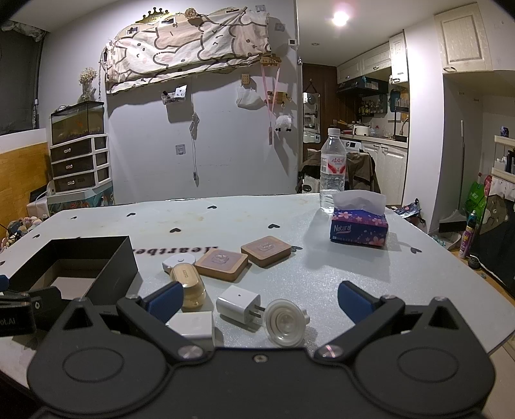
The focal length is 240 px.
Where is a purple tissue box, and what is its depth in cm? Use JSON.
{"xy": [351, 226], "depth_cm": 45.8}
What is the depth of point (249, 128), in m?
1.25
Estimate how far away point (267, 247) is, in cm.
44.3
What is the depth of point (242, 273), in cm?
39.0
